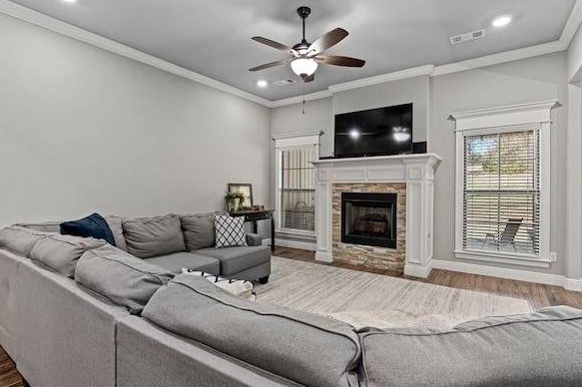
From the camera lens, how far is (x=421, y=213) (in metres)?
4.34

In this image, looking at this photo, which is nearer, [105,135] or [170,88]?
[105,135]

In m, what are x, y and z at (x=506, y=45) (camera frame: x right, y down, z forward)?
(2.72, -1.87, 3.88)

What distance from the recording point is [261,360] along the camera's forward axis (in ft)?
2.54

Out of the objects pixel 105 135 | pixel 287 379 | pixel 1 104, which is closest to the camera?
pixel 287 379

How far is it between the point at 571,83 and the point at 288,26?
346 centimetres

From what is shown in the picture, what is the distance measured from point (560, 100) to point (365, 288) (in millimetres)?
3383

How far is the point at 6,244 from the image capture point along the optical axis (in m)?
2.12

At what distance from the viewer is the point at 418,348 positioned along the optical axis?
68 centimetres

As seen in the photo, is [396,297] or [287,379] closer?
[287,379]

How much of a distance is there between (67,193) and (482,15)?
4.84m

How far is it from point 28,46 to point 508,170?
5.83 m

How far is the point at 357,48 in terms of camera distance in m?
3.94

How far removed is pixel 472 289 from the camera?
374 centimetres

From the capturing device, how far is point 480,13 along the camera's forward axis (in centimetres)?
315

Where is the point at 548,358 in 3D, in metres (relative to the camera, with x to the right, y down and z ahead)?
(0.53, 0.34, 0.64)

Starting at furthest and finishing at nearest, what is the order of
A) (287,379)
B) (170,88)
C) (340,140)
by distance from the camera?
1. (340,140)
2. (170,88)
3. (287,379)

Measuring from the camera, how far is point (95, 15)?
3181 mm

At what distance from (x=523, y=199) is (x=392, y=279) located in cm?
202

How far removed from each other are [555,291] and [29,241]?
5.16 m

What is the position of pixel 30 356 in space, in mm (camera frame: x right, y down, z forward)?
(-1402, 878, 1648)

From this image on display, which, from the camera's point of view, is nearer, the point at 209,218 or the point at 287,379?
the point at 287,379

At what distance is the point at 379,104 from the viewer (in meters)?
5.01
